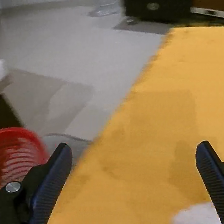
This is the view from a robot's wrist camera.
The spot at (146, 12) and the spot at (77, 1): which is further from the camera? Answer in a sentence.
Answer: It would be the spot at (77, 1).
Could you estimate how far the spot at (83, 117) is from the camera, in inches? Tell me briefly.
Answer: Close to 35.7 in.
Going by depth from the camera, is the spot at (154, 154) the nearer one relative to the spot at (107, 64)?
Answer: Yes.
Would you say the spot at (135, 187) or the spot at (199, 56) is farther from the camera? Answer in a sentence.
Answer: It's the spot at (199, 56).
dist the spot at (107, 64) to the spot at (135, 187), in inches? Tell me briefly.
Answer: approx 38.6 in
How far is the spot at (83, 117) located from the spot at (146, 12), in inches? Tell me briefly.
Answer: ~35.5 in
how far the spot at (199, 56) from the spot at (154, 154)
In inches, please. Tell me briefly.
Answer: Approximately 9.9 in.
